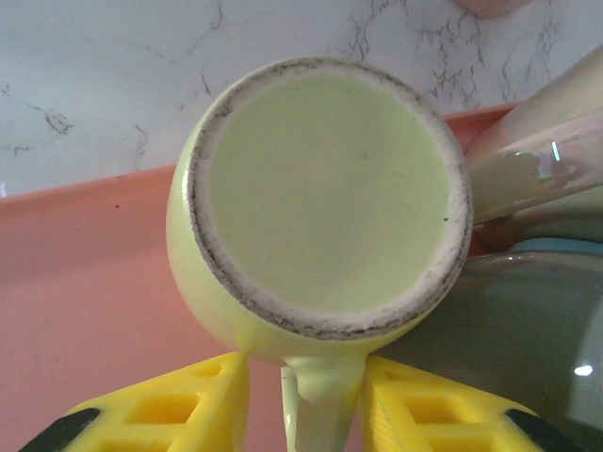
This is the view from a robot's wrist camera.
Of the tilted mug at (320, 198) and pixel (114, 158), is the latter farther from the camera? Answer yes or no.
Yes
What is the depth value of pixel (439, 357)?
109 mm
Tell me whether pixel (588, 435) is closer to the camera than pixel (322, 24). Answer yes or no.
Yes
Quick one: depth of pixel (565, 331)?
81 mm
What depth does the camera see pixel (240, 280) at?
64 mm
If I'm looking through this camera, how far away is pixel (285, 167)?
71 mm
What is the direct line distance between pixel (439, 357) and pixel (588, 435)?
40 mm
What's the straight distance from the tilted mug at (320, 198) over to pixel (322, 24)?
174 mm
